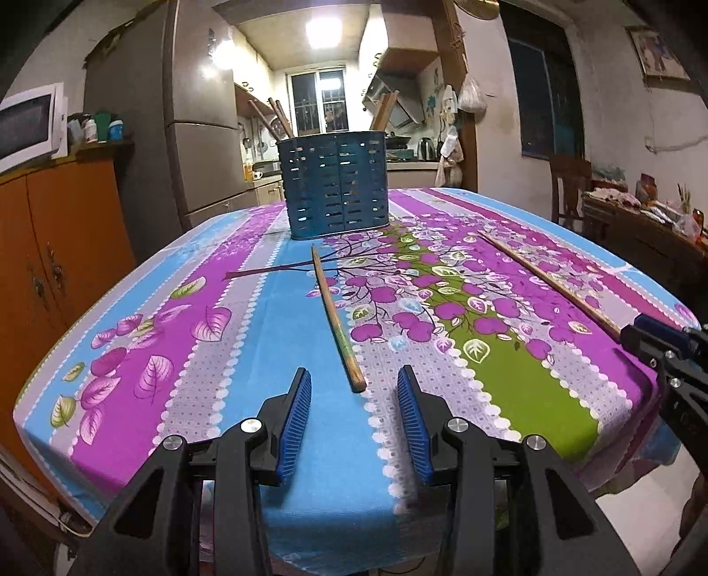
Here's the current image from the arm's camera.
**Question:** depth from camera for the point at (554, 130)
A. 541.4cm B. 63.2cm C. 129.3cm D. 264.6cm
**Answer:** C

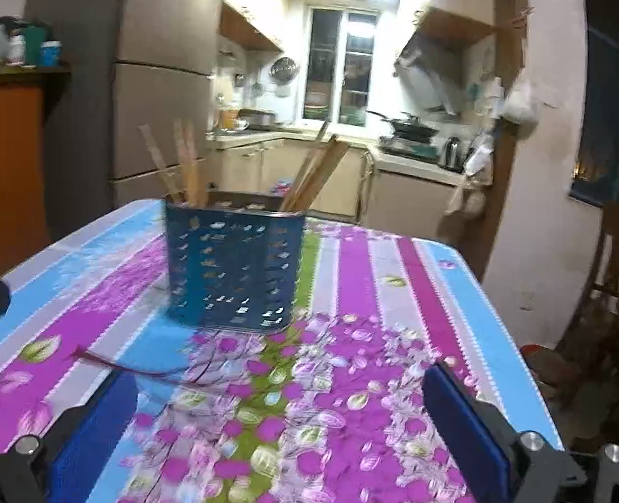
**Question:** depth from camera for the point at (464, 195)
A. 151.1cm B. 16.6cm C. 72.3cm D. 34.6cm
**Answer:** A

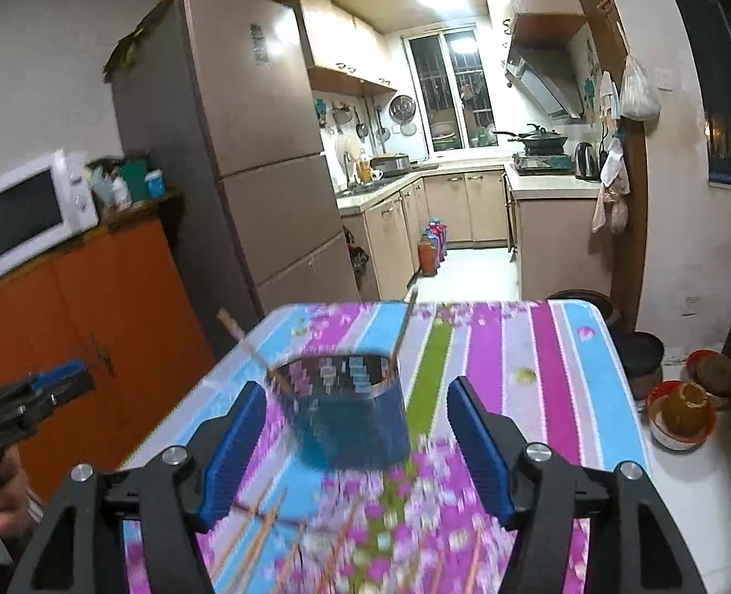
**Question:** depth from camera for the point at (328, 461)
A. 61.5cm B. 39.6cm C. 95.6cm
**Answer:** B

